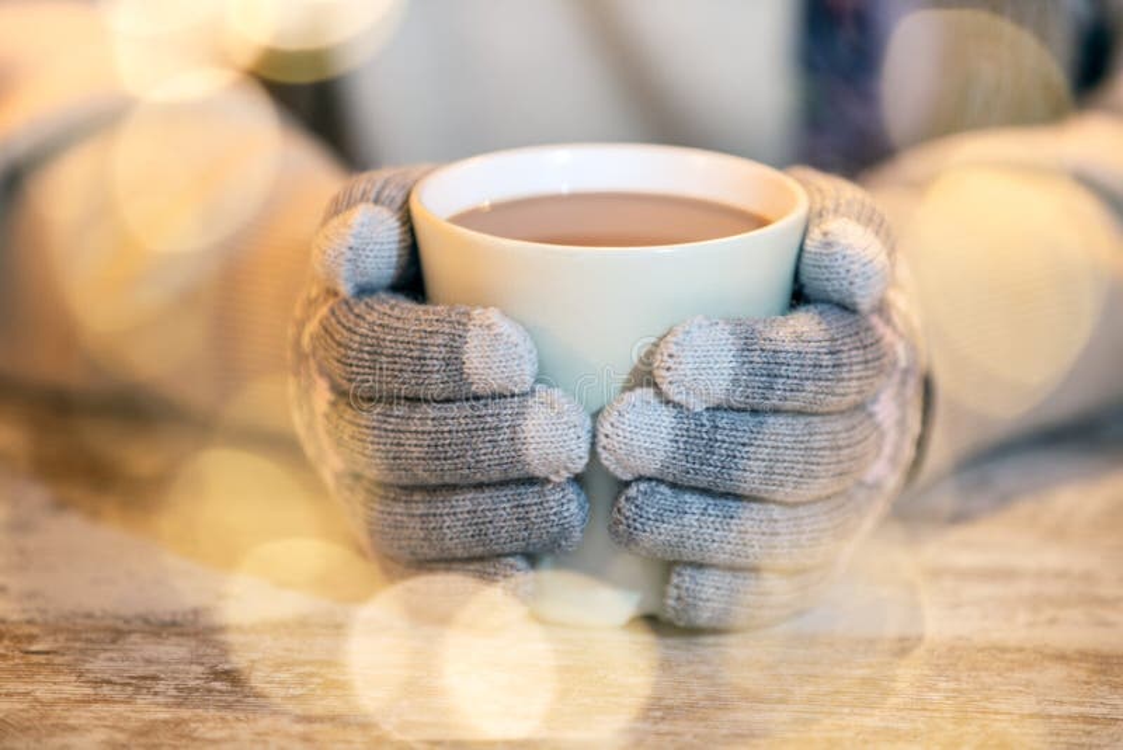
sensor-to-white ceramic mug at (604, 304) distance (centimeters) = 36
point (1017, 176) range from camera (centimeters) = 54
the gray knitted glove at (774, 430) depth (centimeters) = 38
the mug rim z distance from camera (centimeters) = 36
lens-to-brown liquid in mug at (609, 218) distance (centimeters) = 41
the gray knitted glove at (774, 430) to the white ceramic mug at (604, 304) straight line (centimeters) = 5
